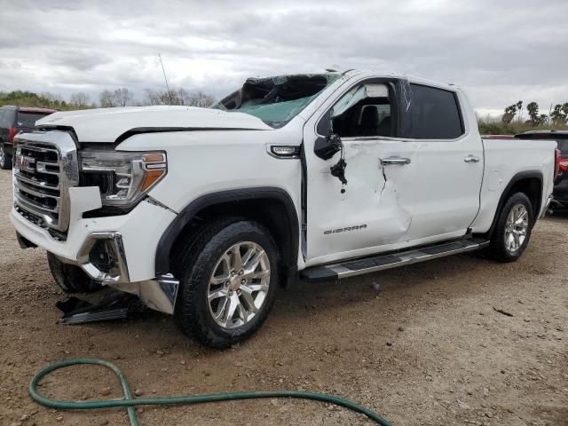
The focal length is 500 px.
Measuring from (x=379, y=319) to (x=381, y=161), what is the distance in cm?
130

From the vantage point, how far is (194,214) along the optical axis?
306 cm

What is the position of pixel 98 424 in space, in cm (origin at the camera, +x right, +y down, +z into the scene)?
(-95, 109, 260)

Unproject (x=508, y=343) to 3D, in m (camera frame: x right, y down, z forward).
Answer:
(1.70, 0.99, 3.82)

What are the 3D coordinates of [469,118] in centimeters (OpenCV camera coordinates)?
(193, -98, 524)

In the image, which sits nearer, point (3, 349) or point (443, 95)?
point (3, 349)

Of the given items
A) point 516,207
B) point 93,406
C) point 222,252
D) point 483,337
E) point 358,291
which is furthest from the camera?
point 516,207

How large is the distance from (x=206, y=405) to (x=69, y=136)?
1734 millimetres

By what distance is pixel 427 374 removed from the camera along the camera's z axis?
3289 mm

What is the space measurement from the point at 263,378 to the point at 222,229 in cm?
97

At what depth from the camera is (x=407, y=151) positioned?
4.33 metres

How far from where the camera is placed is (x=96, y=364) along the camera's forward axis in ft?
10.4

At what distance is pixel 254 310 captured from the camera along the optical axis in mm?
3520

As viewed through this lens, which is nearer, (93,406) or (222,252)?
(93,406)

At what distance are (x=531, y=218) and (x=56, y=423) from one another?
18.3 feet

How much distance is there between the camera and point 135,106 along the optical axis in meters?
3.98

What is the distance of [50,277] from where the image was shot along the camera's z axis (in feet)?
15.5

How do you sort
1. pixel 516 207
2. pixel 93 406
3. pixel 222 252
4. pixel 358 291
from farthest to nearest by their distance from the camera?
pixel 516 207
pixel 358 291
pixel 222 252
pixel 93 406

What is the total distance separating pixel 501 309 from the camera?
4566 mm

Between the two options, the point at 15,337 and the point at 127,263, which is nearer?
the point at 127,263

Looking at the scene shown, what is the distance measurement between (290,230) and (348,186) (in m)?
0.61

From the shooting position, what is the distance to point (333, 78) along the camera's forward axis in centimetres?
407

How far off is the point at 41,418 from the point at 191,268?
1.11 m
